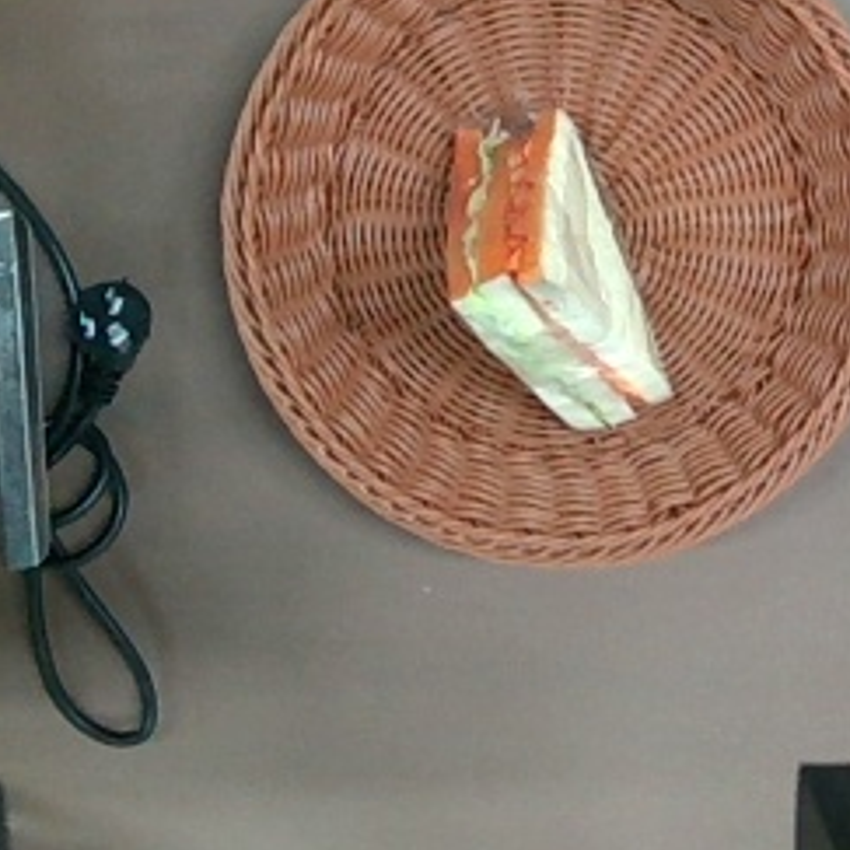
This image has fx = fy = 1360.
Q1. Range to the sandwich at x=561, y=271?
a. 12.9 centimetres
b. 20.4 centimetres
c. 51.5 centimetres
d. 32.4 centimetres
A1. c

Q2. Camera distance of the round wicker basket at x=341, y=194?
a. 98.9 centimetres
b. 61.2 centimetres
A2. b

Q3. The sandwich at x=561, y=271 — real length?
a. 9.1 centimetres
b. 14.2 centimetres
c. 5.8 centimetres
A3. b

